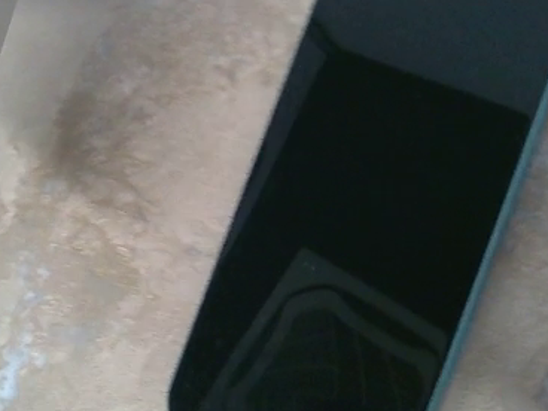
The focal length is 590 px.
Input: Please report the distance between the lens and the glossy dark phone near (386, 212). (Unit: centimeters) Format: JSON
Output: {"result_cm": 15.1}
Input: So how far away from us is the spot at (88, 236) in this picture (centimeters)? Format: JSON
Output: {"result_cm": 20.3}
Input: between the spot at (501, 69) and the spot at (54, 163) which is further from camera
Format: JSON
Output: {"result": "spot at (54, 163)"}
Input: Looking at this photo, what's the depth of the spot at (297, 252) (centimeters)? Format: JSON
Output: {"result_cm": 15.9}
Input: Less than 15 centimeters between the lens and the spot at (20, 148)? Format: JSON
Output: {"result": false}
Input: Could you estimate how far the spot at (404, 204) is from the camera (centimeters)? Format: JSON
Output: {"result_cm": 14.9}
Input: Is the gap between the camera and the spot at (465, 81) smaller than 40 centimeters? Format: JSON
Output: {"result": true}
